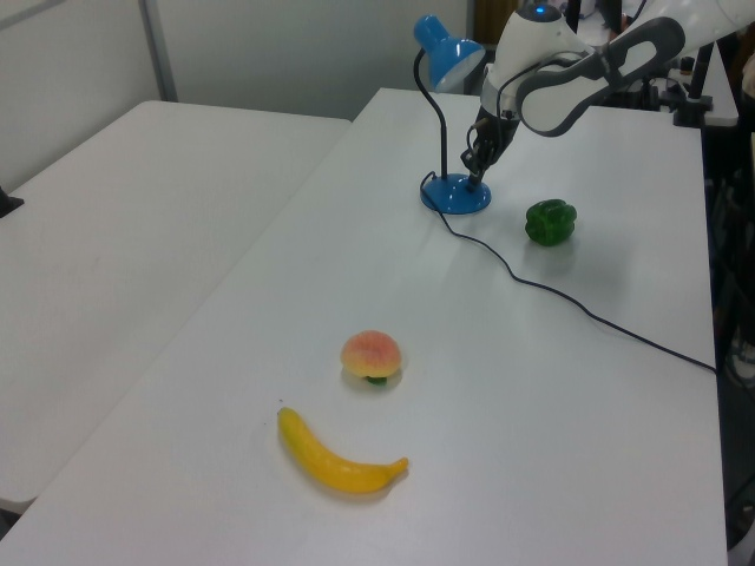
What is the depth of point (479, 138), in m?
1.269
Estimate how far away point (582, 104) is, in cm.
104.1
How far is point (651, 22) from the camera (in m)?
0.951
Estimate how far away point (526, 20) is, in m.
1.094
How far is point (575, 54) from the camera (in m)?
1.107
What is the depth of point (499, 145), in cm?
130.4
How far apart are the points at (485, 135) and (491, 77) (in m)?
0.107
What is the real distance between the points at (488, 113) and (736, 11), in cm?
41.9
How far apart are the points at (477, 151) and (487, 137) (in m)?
0.037
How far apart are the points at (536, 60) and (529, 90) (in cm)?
8.9
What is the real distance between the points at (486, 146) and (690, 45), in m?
0.401
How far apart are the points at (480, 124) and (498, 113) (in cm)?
5.1
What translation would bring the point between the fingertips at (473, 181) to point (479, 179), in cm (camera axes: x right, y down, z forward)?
0.9, 0.0, -1.6
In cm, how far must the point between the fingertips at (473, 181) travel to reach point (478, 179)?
2.1
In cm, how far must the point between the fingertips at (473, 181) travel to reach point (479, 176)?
2.9
